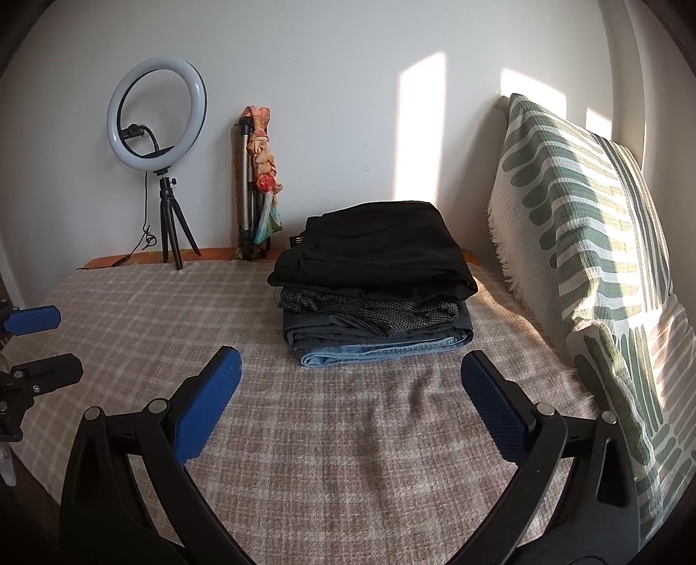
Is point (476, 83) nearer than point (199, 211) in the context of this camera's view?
Yes

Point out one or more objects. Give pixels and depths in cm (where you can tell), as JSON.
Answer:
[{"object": "bed", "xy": [305, 456], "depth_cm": 21.1}, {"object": "big cushion", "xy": [587, 244]}]

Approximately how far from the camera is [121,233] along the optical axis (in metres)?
0.585

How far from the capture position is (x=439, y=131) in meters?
0.511

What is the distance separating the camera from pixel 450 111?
1.588 ft

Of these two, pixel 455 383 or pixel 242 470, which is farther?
pixel 455 383

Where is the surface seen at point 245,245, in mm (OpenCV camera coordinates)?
(-212, -61, 525)

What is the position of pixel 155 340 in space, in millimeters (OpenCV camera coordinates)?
(-298, 102, 326)

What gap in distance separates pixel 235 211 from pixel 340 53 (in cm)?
43.3

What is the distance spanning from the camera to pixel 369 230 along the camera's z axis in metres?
0.426

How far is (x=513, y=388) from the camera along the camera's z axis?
2.78 inches

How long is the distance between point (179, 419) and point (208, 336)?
1.087 ft

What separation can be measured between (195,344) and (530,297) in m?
0.573

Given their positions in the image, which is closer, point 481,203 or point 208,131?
point 208,131

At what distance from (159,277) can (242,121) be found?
373mm

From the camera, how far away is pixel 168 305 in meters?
0.403

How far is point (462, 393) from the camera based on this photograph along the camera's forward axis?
0.276 m

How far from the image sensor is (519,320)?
15.32 inches
